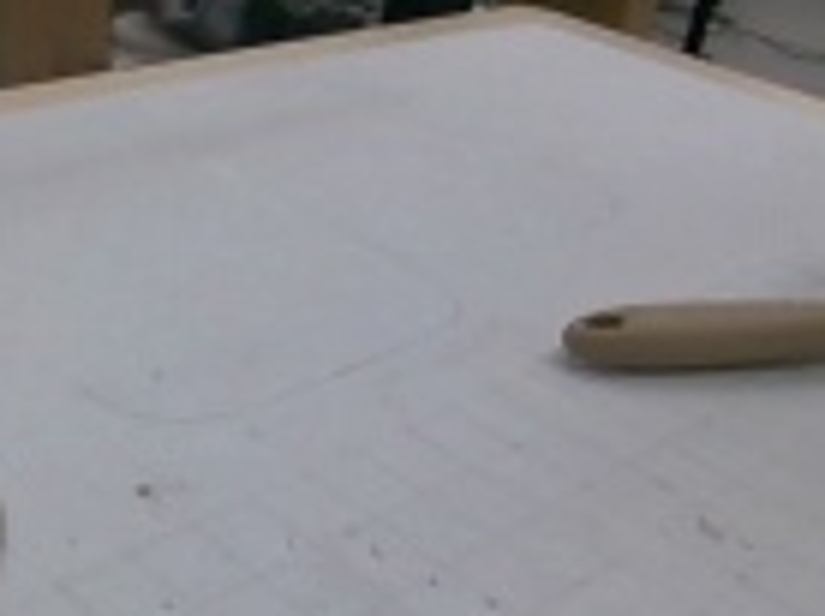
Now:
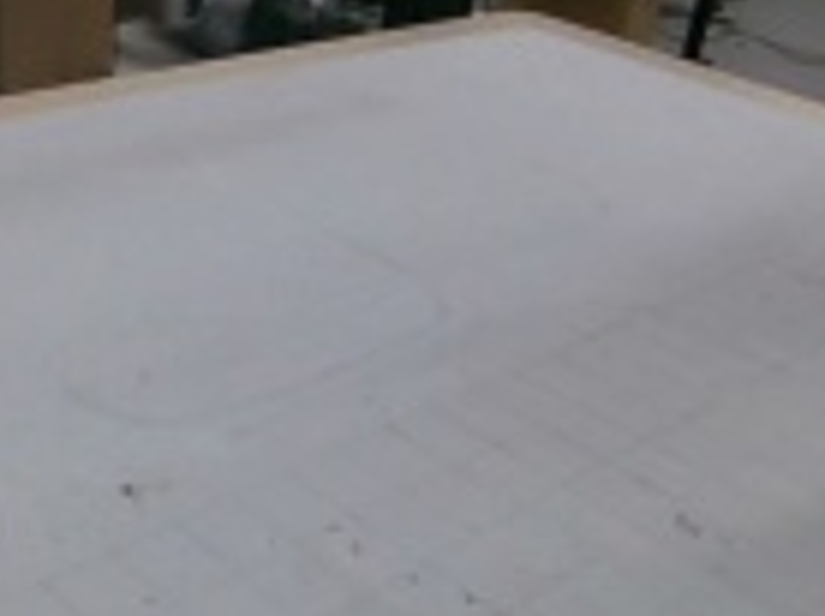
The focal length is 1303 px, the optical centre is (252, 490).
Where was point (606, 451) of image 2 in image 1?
[626, 453]
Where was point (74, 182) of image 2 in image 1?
[83, 176]
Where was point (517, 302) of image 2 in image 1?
[532, 300]
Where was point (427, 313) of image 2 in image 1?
[442, 312]
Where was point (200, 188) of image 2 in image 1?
[210, 183]
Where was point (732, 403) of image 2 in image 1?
[751, 405]
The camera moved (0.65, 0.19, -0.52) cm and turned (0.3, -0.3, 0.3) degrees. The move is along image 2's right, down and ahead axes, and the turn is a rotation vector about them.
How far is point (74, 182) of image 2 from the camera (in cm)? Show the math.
Same point in image 1: (83, 176)
Lens distortion: small
Without the rotation = (83, 176) rotated by (-0.3, 0.3, -0.3) degrees = (89, 184)
Shift in x = 89 - 74 = 15 px
Pixels from centre = 89 - 252 = -163 px
Depth = (focal length × move right - pixels from centre × move ahead) / shift = (1303 × 0.65 - (-163) × (-0.52)) / 15 = (846.95 - 84.76) / 15 = 762.19 / 15 = 50.8 cm
